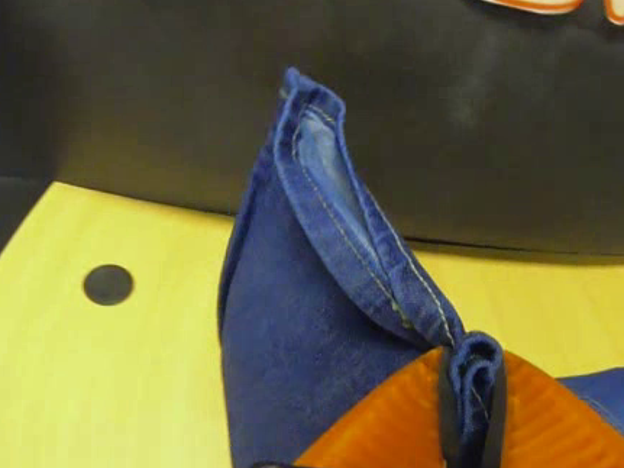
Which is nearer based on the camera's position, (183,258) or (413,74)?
(413,74)

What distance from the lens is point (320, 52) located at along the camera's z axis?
1.044ft

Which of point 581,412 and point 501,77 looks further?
point 501,77

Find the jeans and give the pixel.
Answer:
(312, 244)

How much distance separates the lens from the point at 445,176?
409mm

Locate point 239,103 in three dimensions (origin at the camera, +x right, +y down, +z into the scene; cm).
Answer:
(-6.4, -11.6, 36.7)

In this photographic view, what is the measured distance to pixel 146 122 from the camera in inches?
15.71

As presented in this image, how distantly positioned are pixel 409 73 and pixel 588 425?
11.94 inches

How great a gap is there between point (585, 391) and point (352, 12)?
1.408 feet

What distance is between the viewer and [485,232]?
47.4 centimetres

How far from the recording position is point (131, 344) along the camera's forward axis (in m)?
0.385

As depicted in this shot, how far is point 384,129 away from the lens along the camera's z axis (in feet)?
1.218

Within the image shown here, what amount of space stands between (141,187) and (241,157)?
5.47 inches

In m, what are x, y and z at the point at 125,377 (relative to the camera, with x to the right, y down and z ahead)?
(-0.170, 0.139, 0.359)

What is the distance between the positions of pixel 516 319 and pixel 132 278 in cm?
39.3

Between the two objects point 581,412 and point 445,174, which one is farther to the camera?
point 445,174

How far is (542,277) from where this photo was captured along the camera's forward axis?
0.494 m

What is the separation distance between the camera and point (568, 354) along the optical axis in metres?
0.411
